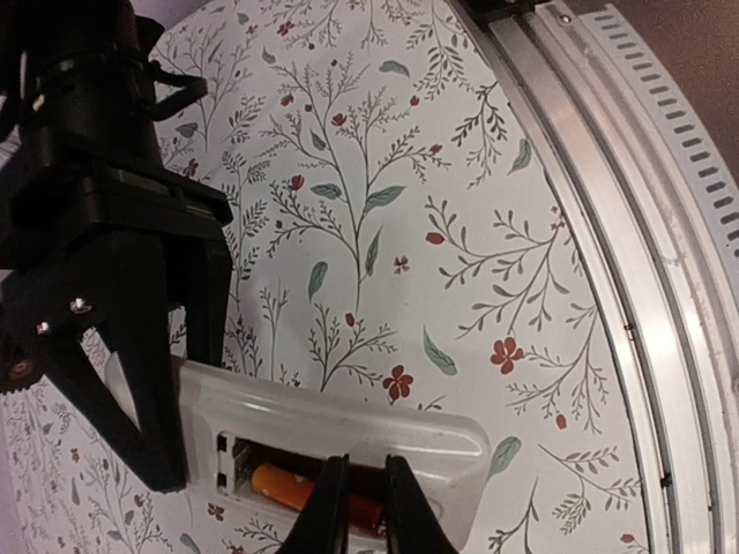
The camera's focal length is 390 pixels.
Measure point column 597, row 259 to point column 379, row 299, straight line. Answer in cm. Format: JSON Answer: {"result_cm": 13.1}
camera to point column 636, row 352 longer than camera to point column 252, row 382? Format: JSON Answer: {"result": true}
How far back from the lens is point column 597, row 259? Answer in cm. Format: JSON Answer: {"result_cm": 19.7}
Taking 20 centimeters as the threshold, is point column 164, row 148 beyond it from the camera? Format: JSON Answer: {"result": true}
